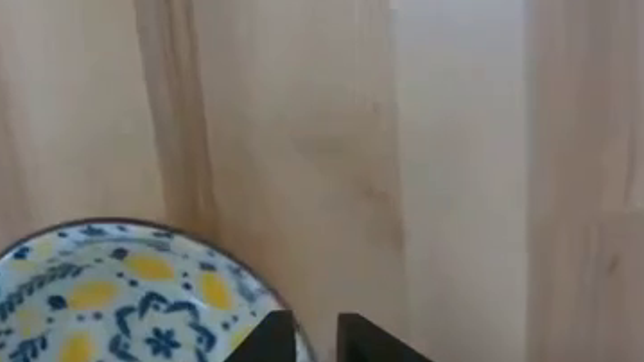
**For the log: distance between the yellow-and-blue patterned bowl at (104, 355) and point (635, 196), in m? Leave out the unit.**
0.199

**In this picture, how far from the camera is the yellow-and-blue patterned bowl at (104, 355), in m? Leave out the unit.**
0.206

**From point (531, 352), how far is point (334, 38), in m? Leave out the unit.**
0.137

